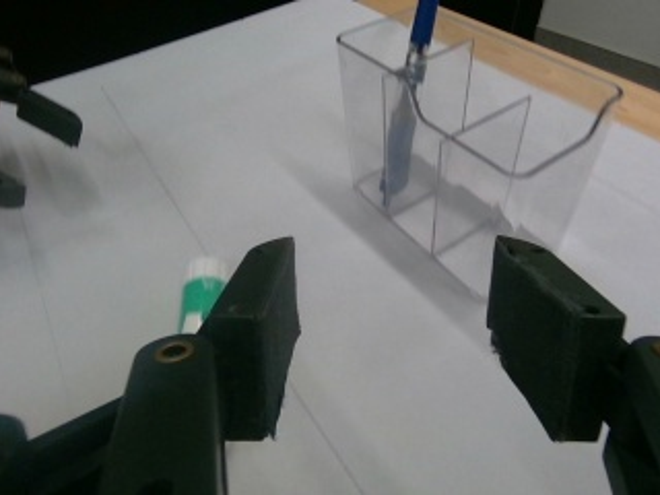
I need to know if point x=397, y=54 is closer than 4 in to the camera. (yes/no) no
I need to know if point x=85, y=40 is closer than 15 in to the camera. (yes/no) no
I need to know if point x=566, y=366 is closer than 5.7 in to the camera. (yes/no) yes
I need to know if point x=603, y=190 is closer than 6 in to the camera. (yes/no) no
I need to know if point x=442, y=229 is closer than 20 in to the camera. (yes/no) yes
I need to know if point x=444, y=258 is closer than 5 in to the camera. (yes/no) no
